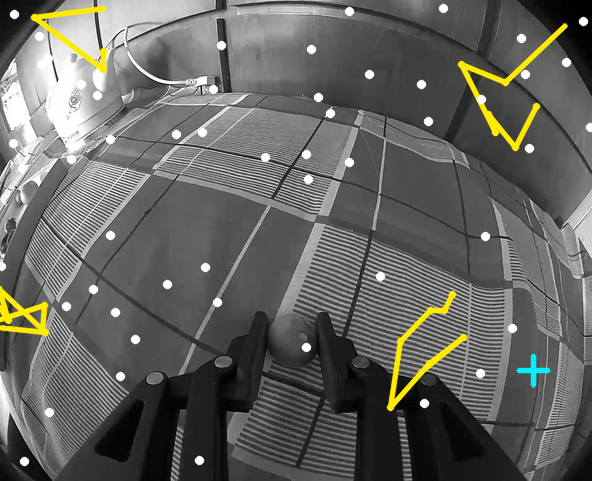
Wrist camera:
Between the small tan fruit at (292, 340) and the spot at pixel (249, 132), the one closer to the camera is the small tan fruit at (292, 340).
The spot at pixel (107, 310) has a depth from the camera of 0.116 meters.
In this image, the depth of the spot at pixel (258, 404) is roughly 0.100 meters.
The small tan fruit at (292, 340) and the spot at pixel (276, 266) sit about 0.052 meters from each other.
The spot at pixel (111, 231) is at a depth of 0.149 meters.
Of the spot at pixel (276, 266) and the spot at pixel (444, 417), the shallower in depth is the spot at pixel (444, 417).
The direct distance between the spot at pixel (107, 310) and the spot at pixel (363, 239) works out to 0.189 meters.
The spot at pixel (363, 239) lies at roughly 0.155 meters from the camera.
